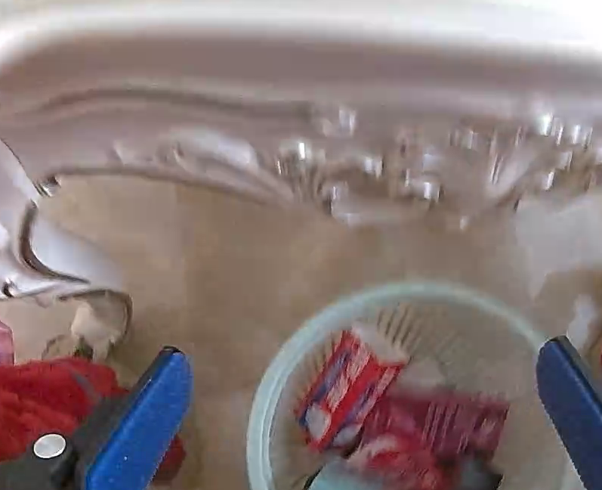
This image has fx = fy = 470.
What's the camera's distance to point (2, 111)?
20.9 centimeters.
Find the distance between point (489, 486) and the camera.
33.6 centimeters.
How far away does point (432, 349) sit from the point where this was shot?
42.9 centimeters.
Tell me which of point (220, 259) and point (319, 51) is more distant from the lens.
Point (220, 259).
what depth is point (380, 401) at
36.6 centimeters.
